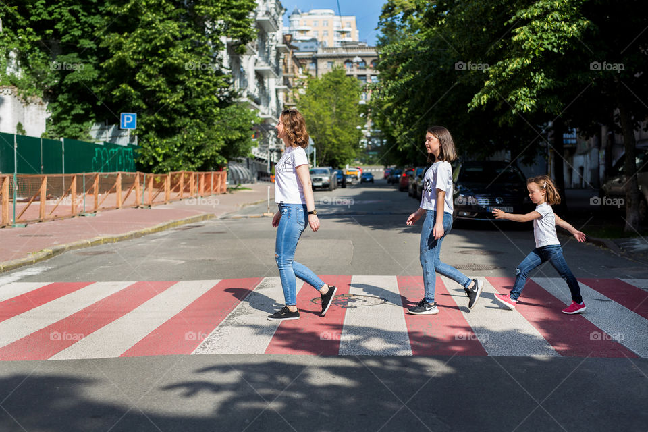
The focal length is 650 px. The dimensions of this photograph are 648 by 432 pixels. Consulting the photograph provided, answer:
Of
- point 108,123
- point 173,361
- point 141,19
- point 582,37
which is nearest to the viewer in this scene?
point 173,361

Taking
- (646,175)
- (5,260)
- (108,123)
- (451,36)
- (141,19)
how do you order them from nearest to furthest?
1. (5,260)
2. (646,175)
3. (451,36)
4. (141,19)
5. (108,123)

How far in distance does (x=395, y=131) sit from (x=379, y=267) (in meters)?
38.8

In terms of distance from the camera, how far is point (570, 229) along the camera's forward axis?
21.6 feet

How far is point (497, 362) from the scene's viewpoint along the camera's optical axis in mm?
4820

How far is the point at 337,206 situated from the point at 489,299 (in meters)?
18.0

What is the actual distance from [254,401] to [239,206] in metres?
23.0

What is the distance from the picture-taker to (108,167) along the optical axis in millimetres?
30125

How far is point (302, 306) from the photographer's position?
6.92m

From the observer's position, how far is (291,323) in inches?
241

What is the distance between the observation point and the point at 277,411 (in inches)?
151

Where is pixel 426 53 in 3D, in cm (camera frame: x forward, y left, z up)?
(1927, -303, 481)

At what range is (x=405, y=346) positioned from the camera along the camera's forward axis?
5242 mm

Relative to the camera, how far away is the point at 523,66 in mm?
12500

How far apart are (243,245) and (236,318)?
6.44m

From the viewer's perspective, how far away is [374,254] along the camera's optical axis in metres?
11.2

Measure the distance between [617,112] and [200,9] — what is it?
20.0 m

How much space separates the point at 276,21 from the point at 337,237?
5622 cm

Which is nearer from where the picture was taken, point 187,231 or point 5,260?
point 5,260

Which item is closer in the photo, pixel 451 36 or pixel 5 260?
pixel 5 260

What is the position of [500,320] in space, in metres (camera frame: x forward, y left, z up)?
(6.20, -1.68, -0.99)

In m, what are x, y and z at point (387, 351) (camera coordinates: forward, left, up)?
(5.10, -0.50, -1.06)
